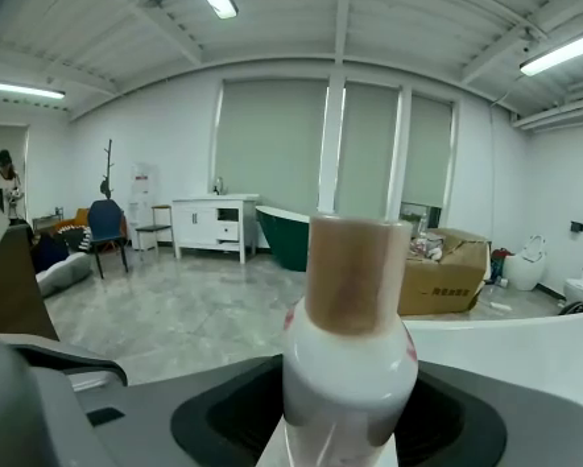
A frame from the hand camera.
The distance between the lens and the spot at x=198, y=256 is 259 centimetres.
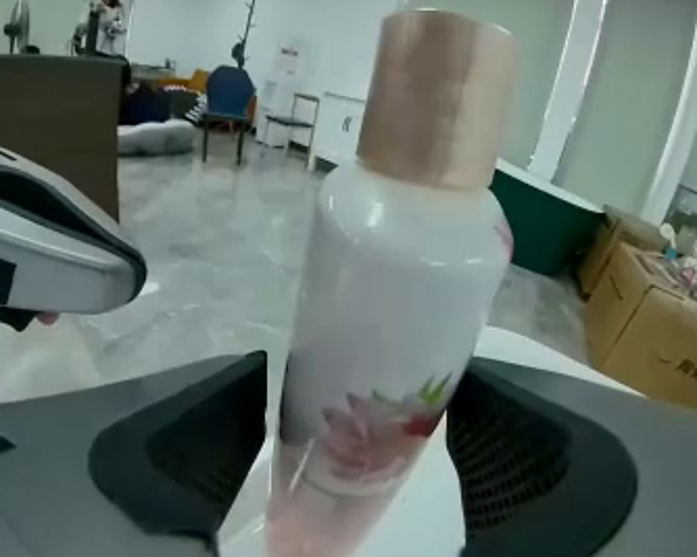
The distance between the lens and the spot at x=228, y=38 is 337 centimetres.
